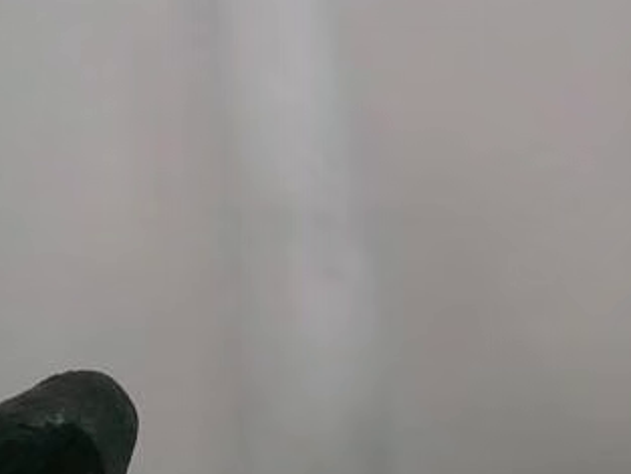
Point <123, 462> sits 9 centimetres from the camera.
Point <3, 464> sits 7 centimetres from the camera.
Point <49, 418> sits 8 centimetres from the camera.
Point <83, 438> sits 8 centimetres from the camera.
